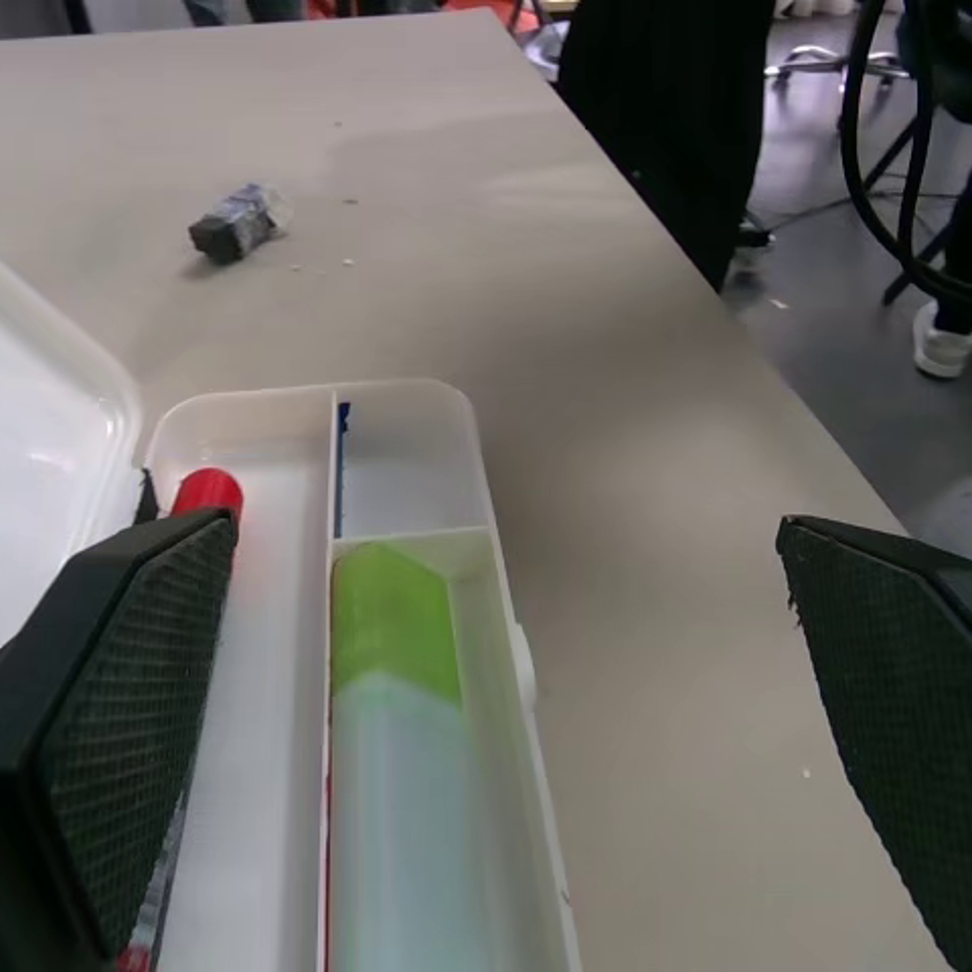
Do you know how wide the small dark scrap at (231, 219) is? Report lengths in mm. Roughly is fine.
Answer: about 24 millimeters
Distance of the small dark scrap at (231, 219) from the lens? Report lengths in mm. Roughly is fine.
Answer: about 317 millimeters
